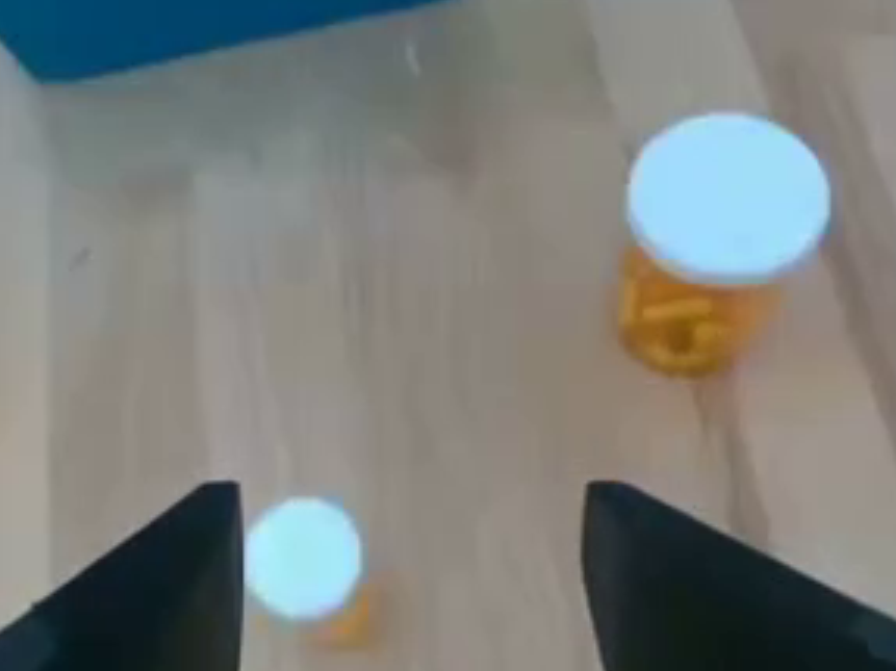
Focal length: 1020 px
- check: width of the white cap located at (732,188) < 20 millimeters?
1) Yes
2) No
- 2) No
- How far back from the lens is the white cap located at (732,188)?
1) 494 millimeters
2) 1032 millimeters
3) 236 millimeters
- 3) 236 millimeters
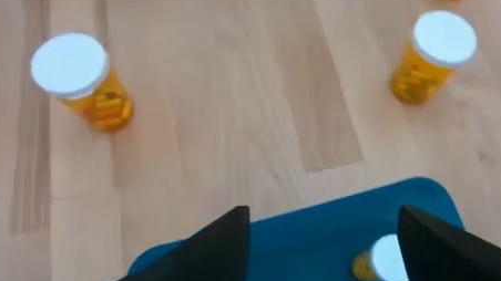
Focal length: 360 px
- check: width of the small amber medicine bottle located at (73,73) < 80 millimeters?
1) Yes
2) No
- 1) Yes
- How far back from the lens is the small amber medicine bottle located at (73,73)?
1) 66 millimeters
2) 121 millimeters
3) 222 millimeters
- 3) 222 millimeters
